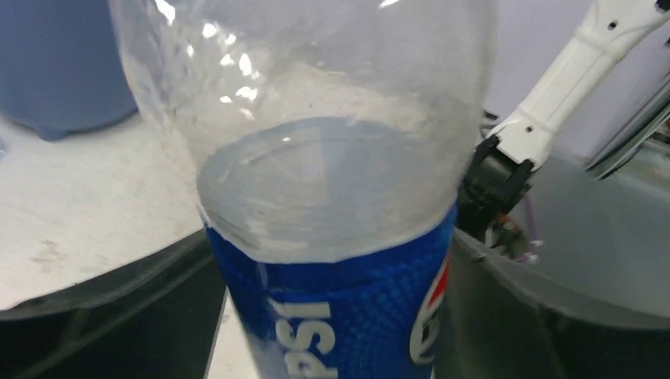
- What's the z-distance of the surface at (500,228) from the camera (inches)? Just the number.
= 22.9
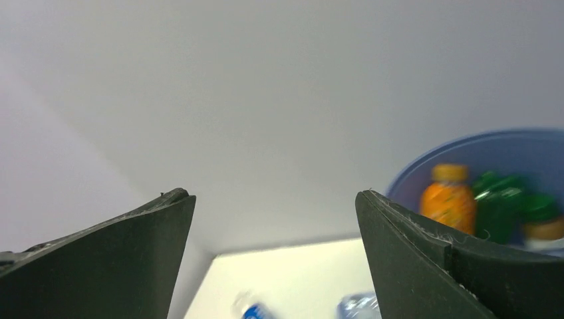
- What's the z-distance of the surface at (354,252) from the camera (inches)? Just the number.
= 27.5
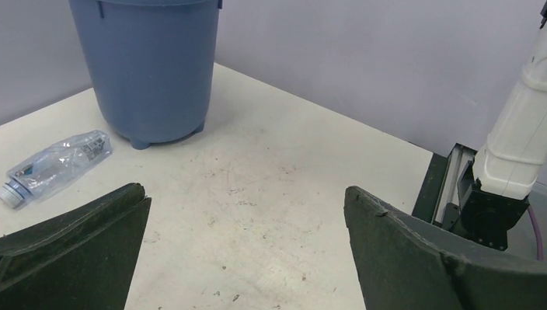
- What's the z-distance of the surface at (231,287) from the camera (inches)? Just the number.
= 17.0
